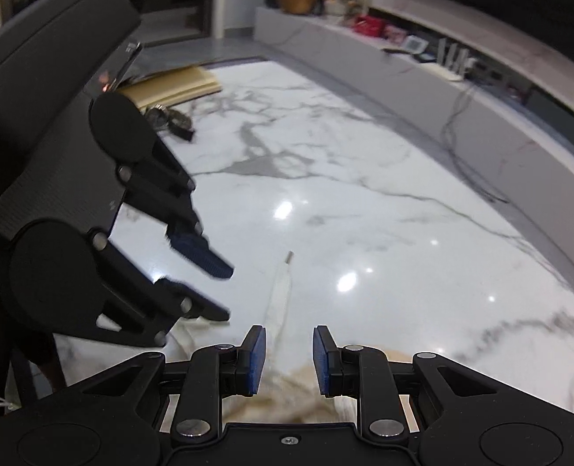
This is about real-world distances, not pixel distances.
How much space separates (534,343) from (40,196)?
17.39 inches

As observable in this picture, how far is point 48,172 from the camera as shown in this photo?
4.08 inches

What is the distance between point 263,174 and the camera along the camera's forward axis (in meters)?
0.42

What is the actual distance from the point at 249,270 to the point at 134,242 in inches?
5.08

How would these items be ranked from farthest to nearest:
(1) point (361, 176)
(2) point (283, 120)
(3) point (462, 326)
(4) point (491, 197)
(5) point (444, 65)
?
1. (5) point (444, 65)
2. (4) point (491, 197)
3. (2) point (283, 120)
4. (1) point (361, 176)
5. (3) point (462, 326)

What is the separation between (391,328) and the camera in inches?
11.30

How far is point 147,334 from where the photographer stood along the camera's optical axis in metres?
0.14

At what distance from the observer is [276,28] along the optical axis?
6.866ft

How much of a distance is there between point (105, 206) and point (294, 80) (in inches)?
25.60

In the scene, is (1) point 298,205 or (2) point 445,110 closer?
(1) point 298,205

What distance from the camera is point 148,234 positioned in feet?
1.10

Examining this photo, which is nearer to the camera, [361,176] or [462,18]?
[361,176]

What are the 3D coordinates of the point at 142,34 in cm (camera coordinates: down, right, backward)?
(-177.6, -126.8, -233.7)

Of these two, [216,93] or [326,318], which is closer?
[326,318]

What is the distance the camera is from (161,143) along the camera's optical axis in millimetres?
178

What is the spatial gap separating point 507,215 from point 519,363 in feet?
3.67

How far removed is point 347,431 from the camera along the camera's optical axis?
56 mm

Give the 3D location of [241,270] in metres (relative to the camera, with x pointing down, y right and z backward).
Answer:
(0.035, -0.044, -0.316)

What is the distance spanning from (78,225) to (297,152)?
15.15 inches

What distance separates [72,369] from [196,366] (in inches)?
8.72

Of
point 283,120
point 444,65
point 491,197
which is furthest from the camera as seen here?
point 444,65

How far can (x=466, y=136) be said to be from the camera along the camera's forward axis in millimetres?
1285

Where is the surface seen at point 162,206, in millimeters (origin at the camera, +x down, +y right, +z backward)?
(-15, -68, -171)
